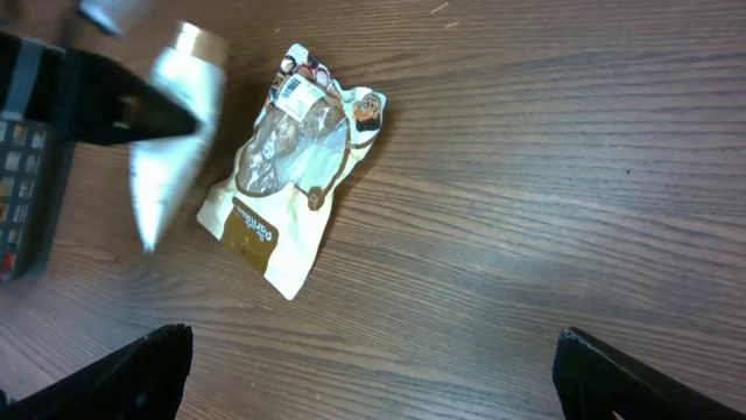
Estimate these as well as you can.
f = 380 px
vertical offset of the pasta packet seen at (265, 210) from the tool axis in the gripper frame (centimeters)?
down 9.6
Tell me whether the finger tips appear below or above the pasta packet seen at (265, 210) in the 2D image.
below
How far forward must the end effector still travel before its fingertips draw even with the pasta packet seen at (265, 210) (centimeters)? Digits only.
28.9
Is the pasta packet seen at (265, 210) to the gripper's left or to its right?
left
